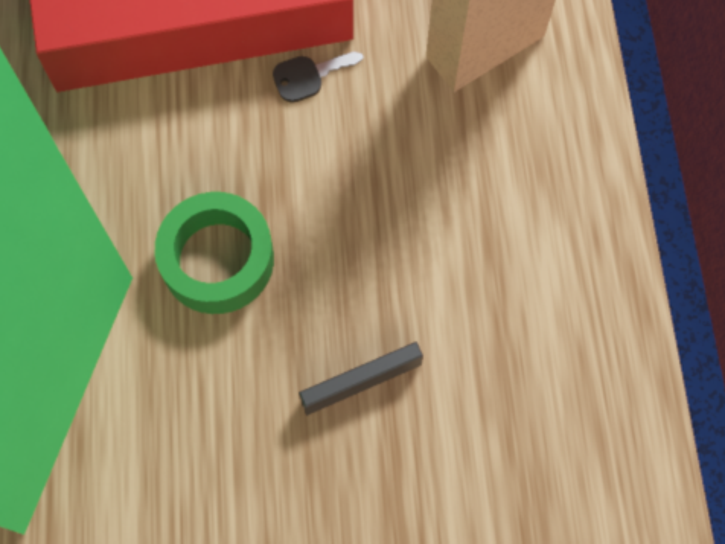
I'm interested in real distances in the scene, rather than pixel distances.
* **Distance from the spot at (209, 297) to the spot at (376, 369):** 2.9 in
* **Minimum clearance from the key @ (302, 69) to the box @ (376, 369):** 4.9 in
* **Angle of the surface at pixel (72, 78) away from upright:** 0°
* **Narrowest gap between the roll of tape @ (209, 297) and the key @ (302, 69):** 2.2 in
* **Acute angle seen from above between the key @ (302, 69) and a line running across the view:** 22°
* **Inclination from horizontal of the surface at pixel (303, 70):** 0°
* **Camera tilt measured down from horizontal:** 72°
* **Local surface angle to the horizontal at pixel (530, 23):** 90°
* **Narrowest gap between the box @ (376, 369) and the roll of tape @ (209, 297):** 1.8 in
